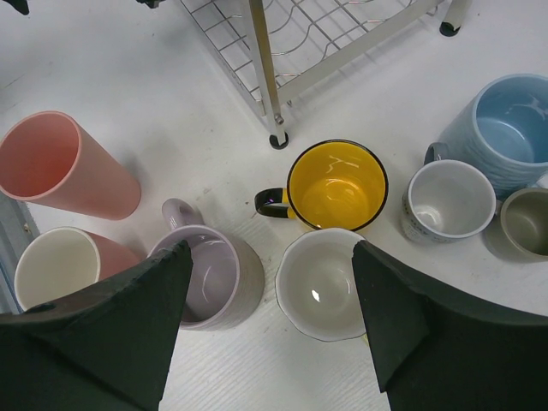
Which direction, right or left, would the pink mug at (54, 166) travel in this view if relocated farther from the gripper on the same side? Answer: left
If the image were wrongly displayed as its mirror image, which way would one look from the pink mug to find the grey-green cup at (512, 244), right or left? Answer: left
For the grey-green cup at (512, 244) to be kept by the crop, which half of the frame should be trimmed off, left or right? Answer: left
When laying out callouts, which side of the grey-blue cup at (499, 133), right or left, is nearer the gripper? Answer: left
